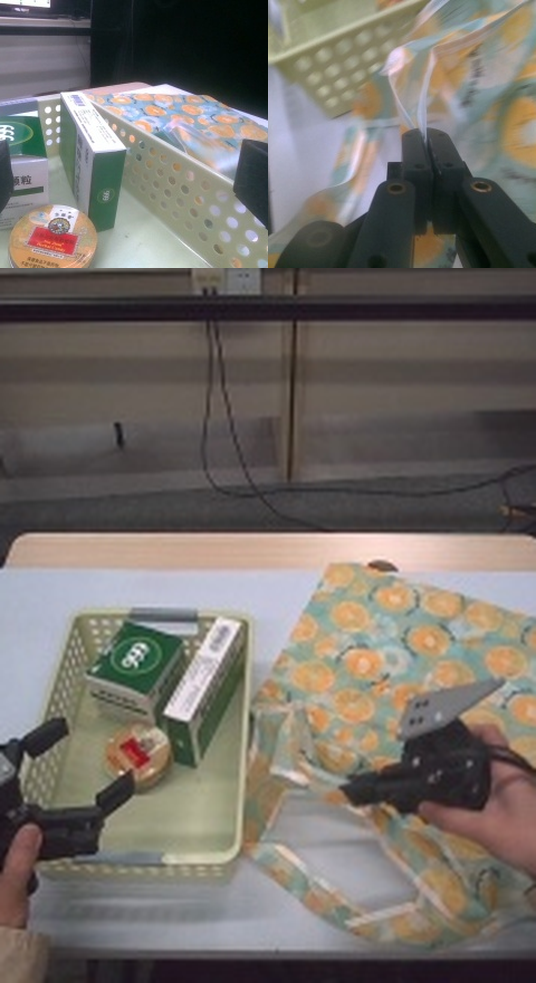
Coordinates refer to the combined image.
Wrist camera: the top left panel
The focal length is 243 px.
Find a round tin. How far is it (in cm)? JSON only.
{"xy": [53, 238], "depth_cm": 19.4}
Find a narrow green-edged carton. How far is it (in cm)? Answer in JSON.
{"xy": [93, 150], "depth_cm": 19.0}
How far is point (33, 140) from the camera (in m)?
0.223
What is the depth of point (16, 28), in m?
1.089
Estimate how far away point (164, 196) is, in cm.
24.0
